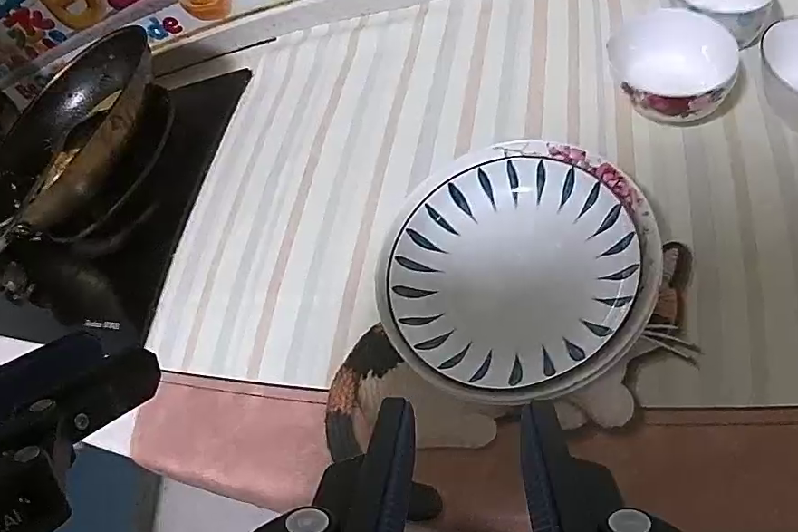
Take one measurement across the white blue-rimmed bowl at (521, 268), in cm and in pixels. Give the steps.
True span: about 21.0 cm
Opposite edges: (378, 301), (660, 244)
Span in the image = sqrt((660 - 378)^2 + (301 - 244)^2) = 288 px
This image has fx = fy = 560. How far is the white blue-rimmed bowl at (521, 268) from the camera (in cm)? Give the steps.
Distance = focal length * true span / span in the image = 560 * 21.0 / 288 = 40.8 cm
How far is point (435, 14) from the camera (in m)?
0.63
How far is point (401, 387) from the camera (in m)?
0.43
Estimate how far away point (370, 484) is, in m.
0.09
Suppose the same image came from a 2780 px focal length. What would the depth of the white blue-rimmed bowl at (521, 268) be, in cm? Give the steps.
Distance = focal length * true span / span in the image = 2780 * 21.0 / 288 = 202.7 cm
